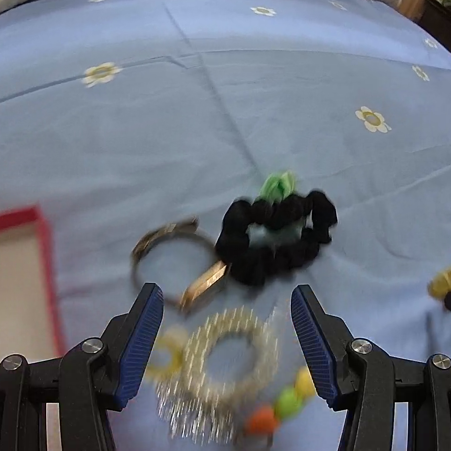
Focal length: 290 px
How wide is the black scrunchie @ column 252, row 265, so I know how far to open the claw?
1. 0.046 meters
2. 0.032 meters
1
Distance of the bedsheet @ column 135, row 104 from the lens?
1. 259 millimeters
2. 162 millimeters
1
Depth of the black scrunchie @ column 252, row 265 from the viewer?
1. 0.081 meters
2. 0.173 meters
2
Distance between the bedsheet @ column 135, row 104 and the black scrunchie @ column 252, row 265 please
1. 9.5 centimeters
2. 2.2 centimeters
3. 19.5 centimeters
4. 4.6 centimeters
3
